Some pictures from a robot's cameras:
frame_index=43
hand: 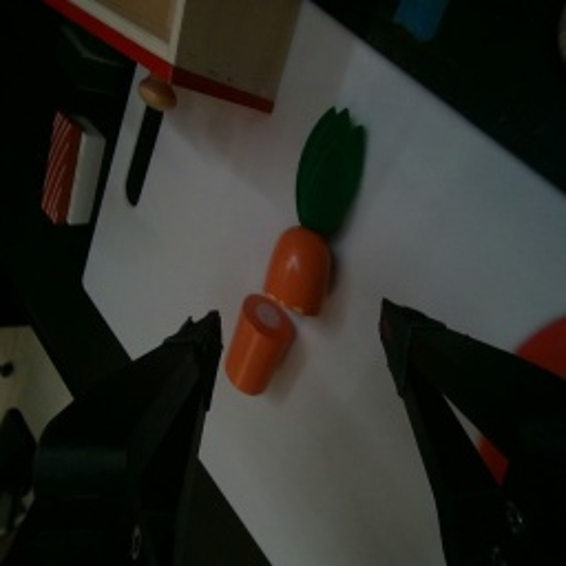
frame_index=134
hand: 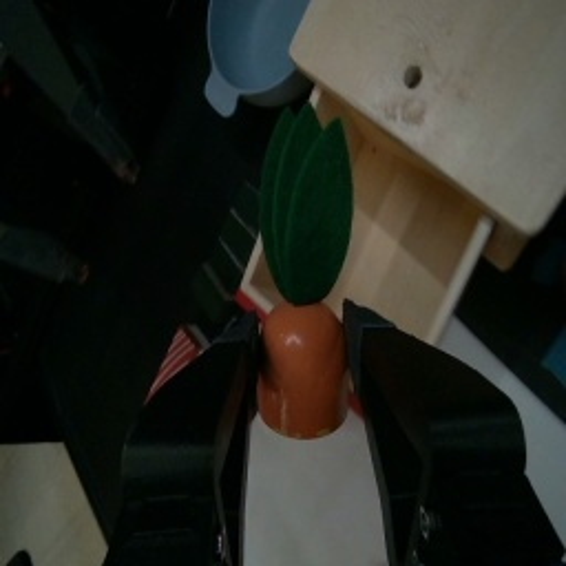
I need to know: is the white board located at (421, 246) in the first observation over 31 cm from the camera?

no

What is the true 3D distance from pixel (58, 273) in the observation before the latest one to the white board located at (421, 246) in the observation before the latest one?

The distance is about 38 cm.

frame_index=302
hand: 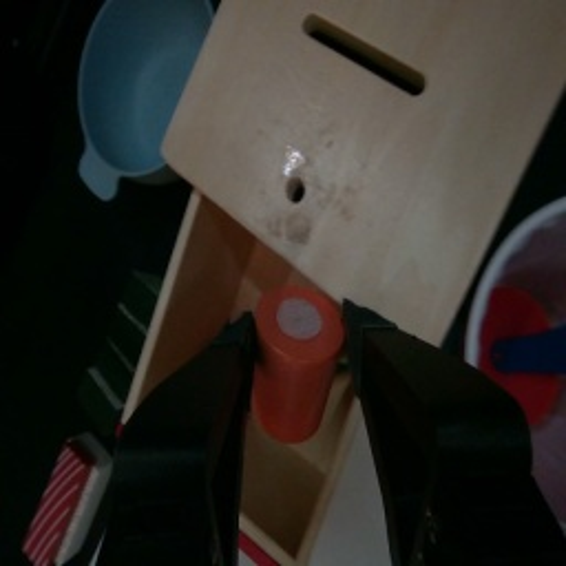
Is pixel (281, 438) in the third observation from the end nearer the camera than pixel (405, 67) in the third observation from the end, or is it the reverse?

Pretty sure it's pixel (405, 67) in the third observation from the end.

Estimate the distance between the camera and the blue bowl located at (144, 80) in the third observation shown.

29 cm or so.

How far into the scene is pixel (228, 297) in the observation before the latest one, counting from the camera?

It's about 32 cm away.

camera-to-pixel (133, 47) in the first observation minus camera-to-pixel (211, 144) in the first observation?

Depth difference is -9 cm.

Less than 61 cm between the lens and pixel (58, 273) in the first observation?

yes

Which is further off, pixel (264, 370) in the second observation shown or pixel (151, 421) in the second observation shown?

Pixel (264, 370) in the second observation shown, I'd say.

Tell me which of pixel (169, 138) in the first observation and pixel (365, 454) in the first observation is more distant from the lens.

Probably pixel (169, 138) in the first observation.

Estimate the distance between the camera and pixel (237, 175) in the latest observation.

The depth is 16 cm.

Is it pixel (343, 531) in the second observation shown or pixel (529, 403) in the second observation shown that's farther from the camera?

I'd go with pixel (343, 531) in the second observation shown.

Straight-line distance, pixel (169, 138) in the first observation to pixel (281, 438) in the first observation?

About 20 cm, straight-line.

